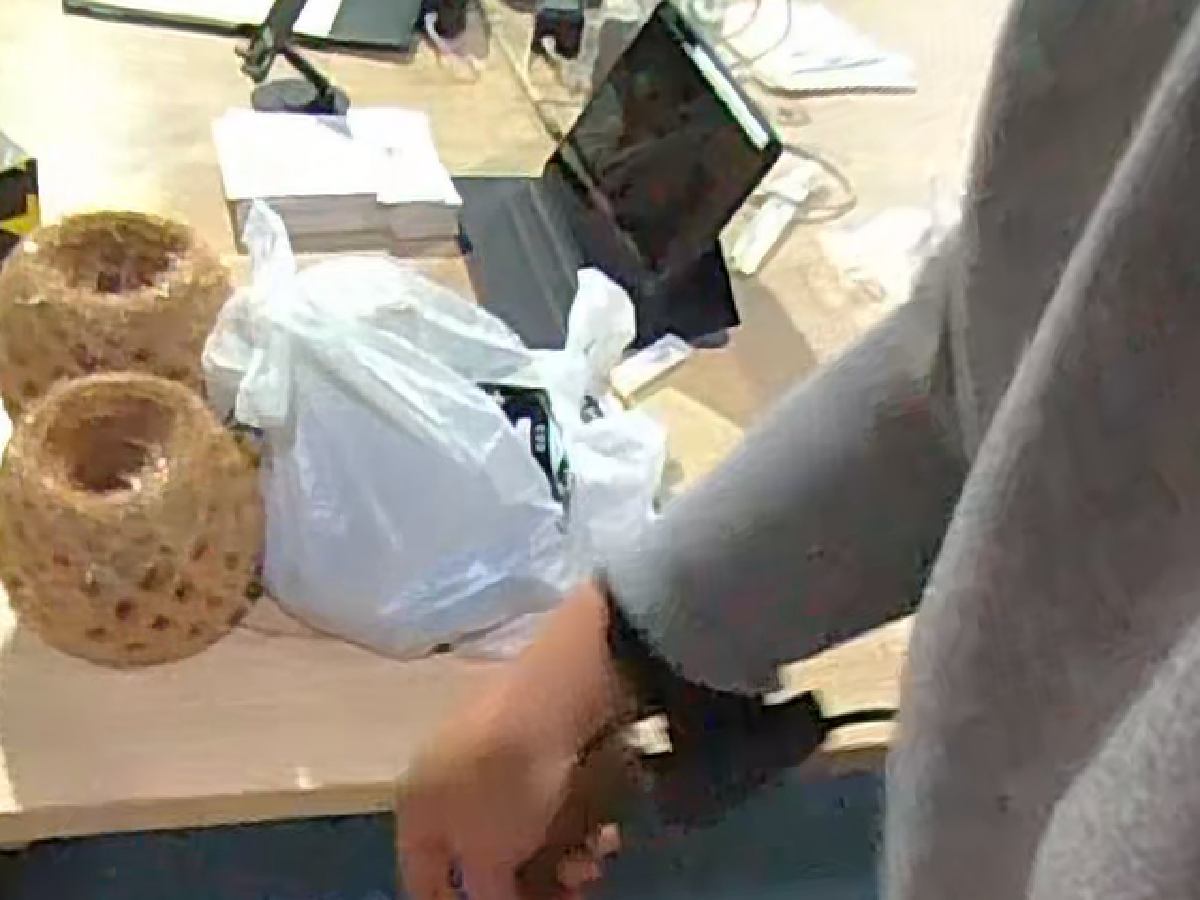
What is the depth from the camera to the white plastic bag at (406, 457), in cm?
75.6
